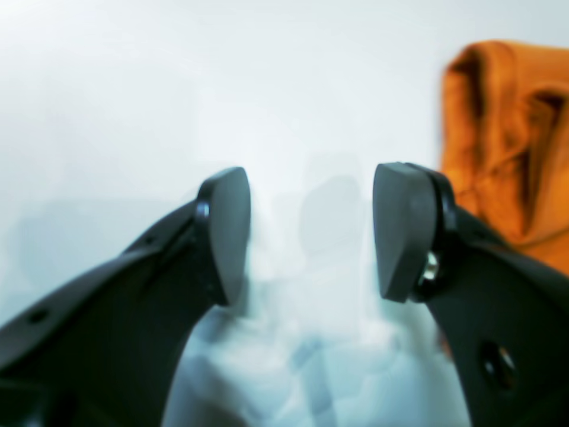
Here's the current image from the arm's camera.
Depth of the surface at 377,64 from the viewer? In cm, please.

Approximately 14.2 centimetres.

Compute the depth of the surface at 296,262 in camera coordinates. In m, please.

It's about 0.137 metres away.

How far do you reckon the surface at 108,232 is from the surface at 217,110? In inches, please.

Approximately 2.4 inches.

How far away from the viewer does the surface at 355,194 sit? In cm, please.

Around 14.1 centimetres.

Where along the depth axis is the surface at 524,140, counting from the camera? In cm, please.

It's about 14.9 centimetres away.

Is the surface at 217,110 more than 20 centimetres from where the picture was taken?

no

